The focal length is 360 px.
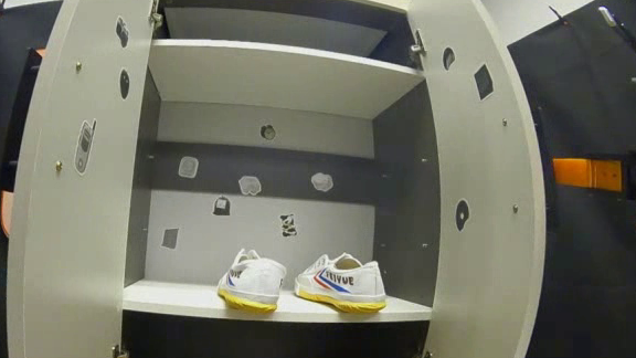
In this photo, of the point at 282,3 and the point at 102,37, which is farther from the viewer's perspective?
the point at 282,3

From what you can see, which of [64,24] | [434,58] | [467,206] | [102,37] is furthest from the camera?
[434,58]

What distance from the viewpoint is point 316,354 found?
68.6 cm

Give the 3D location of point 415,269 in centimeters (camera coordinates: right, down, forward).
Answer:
(18.4, 16.8, 60.2)

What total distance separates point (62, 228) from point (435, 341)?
51.9 centimetres

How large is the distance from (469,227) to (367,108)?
425 millimetres

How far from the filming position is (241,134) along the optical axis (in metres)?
0.767

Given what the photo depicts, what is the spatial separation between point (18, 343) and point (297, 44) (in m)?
0.827

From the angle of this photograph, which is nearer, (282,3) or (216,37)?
(282,3)

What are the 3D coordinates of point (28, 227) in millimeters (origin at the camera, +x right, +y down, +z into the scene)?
(-176, 29, 161)

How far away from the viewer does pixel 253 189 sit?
0.751 meters

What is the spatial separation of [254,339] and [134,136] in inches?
20.32

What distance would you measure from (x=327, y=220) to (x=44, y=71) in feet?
2.174

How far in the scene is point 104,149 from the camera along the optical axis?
308 millimetres

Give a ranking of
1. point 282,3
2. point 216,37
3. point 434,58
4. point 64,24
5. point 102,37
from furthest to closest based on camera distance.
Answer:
point 216,37 → point 282,3 → point 434,58 → point 102,37 → point 64,24

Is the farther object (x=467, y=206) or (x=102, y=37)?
(x=467, y=206)

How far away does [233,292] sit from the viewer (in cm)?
41.0

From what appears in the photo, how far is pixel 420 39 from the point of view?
577mm

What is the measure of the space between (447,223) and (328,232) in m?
0.326

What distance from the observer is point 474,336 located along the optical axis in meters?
0.393

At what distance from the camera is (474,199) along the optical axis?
1.498 feet

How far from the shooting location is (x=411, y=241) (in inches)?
25.01

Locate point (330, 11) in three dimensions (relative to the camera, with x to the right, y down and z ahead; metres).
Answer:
(0.060, -0.389, 0.664)
